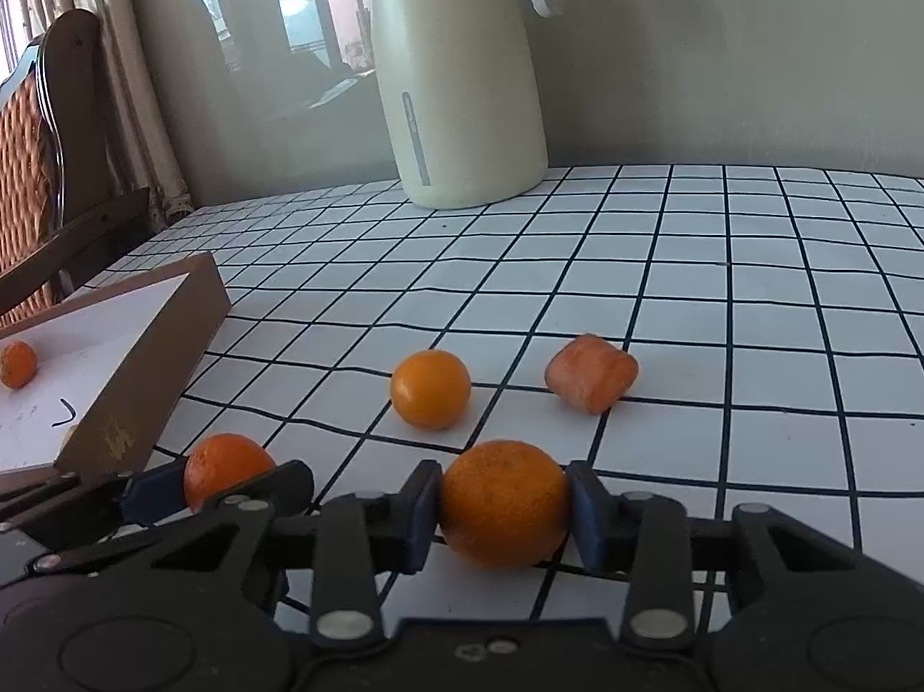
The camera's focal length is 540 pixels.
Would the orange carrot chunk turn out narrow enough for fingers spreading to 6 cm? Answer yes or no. Yes
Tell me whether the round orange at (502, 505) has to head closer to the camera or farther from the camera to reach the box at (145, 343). farther
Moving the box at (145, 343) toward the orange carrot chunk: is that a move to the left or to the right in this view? right
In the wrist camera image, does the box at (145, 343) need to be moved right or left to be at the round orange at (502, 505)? right
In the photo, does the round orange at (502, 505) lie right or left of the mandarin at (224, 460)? right
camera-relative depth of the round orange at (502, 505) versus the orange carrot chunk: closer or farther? closer
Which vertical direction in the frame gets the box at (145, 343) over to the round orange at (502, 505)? down
